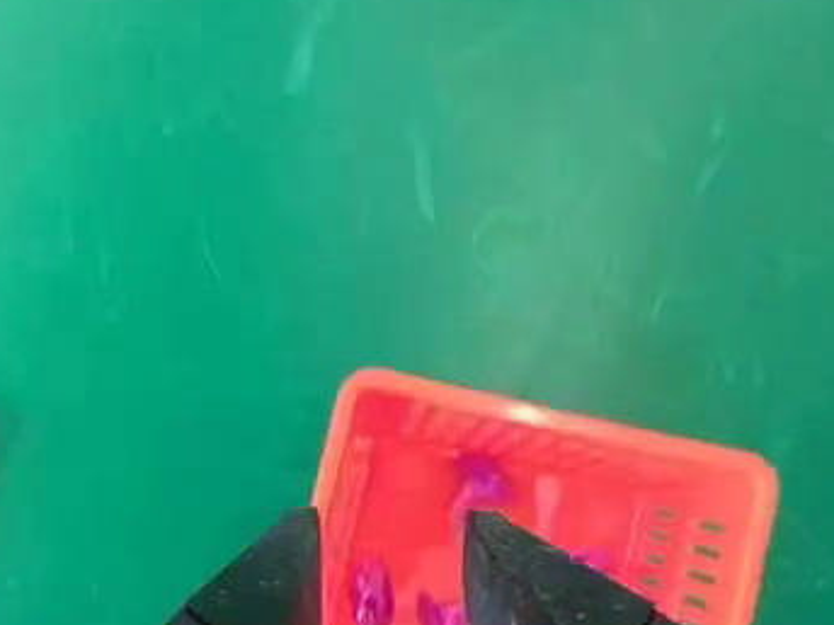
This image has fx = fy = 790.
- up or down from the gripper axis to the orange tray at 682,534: down
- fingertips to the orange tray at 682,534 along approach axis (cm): 10.4
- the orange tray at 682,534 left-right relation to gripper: right
